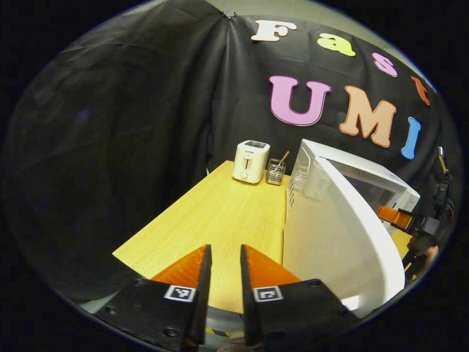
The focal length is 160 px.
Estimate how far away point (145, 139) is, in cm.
47.9
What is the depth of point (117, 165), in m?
0.406
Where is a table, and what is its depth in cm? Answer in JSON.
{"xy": [218, 209], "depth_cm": 45.0}
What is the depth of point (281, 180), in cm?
65.9
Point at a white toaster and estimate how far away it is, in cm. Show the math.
Position in the image: (250, 162)
Edge pixels: (234, 157), (265, 165)
Apparent size = sqrt((265 - 234)**2 + (165 - 157)**2) = 32 px
Actual size ~ 12.9 cm
Distance from the camera = focal length * actual size / apparent size = 160 * 12.9 / 32 = 64.5 cm
